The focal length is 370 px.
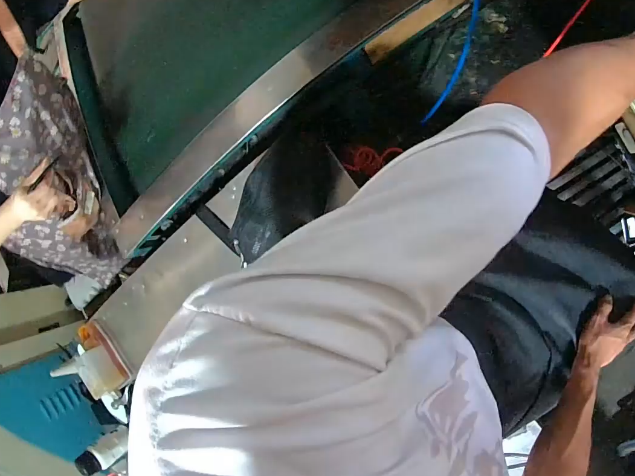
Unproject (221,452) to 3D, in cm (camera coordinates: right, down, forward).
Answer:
(-4.5, 9.2, 13.7)

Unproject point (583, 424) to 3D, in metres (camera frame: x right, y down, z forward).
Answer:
(0.346, 0.283, 0.376)

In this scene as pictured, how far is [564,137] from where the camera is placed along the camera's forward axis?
0.714 feet

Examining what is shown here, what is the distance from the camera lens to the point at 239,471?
0.137 metres

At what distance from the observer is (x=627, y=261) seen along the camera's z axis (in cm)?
86.9

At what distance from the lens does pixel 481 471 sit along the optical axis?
0.317 meters

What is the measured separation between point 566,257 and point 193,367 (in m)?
0.606

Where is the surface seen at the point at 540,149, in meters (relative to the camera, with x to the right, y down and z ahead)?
(0.140, -0.054, 0.201)

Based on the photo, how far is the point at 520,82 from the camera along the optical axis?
0.217 metres

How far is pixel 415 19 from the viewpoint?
2.068 feet

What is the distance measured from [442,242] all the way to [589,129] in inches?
6.79

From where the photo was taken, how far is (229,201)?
74.7 centimetres

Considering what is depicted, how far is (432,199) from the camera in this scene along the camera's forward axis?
0.193m

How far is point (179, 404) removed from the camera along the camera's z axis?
143 mm
